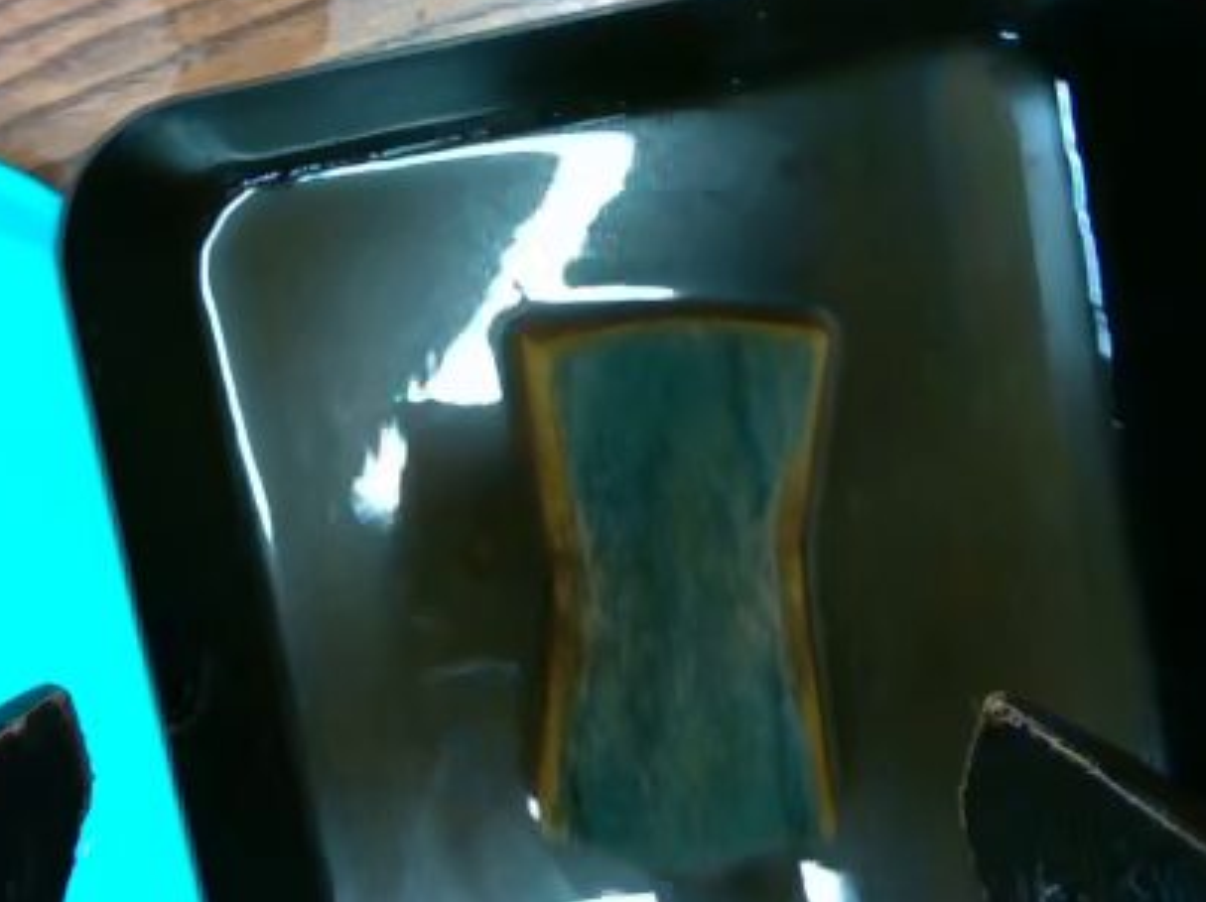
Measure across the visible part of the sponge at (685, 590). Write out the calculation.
Physical size ≈ 4.6 cm
Endpoints: (549, 590), (808, 590)
Size in pixels = 808 − 549 = 259 px
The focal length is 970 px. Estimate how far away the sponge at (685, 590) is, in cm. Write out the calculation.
Depth = focal length × physical size ÷ size in pixels = 970 × 4.6 ÷ 259 = 17.2 cm
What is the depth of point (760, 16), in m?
0.157
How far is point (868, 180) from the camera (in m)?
0.184
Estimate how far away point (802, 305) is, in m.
0.187
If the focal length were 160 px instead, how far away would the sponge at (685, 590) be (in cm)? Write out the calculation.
Depth = focal length × physical size ÷ size in pixels = 160 × 4.6 ÷ 259 = 2.8 cm
